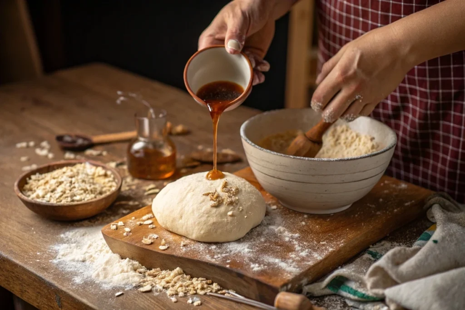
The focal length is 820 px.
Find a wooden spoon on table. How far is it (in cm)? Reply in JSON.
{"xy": [91, 140], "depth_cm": 158.3}
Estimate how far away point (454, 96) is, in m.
1.405
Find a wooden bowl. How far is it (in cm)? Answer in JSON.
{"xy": [69, 207], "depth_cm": 126.3}
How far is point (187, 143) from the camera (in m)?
1.605
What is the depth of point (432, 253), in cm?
111.8
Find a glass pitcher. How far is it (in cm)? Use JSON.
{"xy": [151, 148], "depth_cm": 144.4}
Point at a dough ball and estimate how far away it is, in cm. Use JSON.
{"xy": [209, 208], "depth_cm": 119.9}
